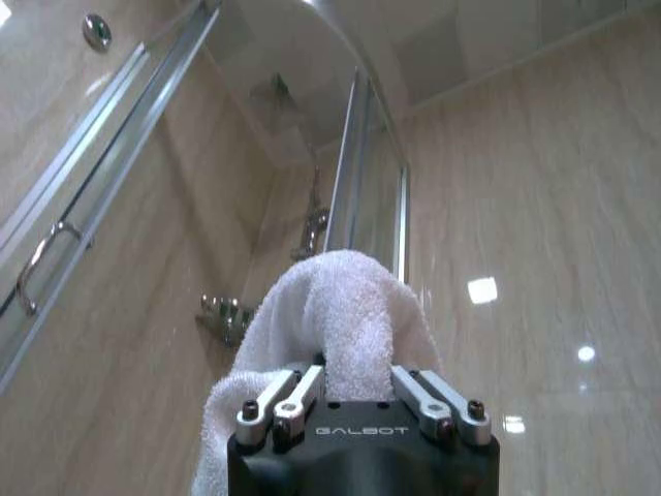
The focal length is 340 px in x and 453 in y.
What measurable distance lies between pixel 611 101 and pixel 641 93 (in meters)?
0.08

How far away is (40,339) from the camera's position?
3.055 feet

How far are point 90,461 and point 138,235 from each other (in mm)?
580

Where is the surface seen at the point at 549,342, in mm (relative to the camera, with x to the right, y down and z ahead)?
(589, 181, 906)

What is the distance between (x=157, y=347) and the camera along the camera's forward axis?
1.24m

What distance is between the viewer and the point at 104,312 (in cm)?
111.1

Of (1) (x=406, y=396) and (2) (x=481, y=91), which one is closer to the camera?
(1) (x=406, y=396)

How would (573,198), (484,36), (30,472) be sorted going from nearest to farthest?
(30,472), (573,198), (484,36)

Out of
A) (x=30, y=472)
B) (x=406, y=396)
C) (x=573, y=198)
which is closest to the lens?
(x=406, y=396)

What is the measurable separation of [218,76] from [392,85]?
2.952 feet

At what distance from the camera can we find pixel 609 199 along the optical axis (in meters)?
1.01

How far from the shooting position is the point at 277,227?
70.38 inches

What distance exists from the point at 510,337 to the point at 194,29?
1.21 m

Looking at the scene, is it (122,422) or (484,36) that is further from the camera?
(484,36)

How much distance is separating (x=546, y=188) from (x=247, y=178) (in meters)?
1.39

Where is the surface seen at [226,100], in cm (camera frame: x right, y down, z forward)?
(-56.6, -60.9, 177.5)

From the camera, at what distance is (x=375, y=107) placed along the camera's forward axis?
4.203 feet

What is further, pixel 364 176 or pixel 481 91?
pixel 481 91

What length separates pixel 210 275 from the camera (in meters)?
1.51

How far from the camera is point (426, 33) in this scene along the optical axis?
1.46 meters

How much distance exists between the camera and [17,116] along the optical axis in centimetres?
97.0

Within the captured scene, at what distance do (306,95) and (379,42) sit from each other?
42.3 centimetres

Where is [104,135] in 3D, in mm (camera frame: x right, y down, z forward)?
(-781, -302, 1138)
